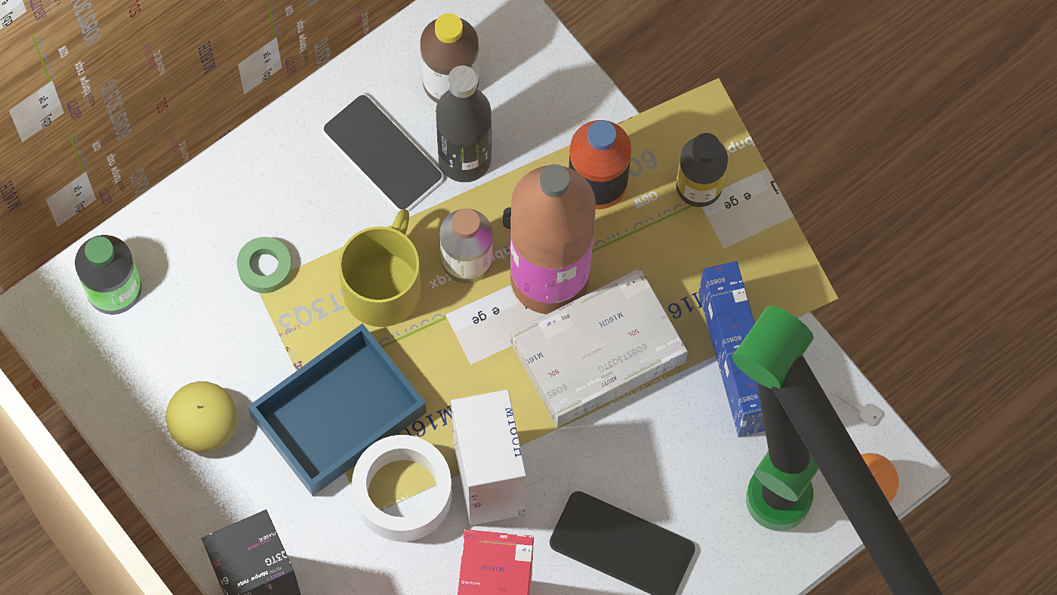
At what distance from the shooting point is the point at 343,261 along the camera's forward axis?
3.250 m

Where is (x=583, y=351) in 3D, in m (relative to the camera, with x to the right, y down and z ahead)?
(0.060, 0.059, 3.242)

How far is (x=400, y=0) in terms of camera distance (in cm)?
383.9

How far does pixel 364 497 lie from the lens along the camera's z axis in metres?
3.183

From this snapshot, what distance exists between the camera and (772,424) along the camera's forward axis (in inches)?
115.95

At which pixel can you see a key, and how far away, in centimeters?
(864,411), 326.6 centimeters

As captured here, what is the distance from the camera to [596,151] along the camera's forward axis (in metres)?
3.224

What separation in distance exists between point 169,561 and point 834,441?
61.14 inches

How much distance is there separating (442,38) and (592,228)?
292 mm

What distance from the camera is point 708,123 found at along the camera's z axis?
3.374m

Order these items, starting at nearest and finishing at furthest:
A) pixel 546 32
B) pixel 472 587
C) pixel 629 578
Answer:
pixel 472 587, pixel 629 578, pixel 546 32

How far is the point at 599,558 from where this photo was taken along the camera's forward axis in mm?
3206

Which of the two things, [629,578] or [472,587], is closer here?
[472,587]

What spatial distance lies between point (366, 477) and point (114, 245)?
36.9 centimetres

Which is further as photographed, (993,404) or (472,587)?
(993,404)

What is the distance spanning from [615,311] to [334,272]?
319 millimetres

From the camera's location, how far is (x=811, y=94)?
4.362m

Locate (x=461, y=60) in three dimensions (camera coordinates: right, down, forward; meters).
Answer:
(-0.073, -0.260, 3.272)

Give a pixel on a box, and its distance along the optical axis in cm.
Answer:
[727, 337], 320.6 cm
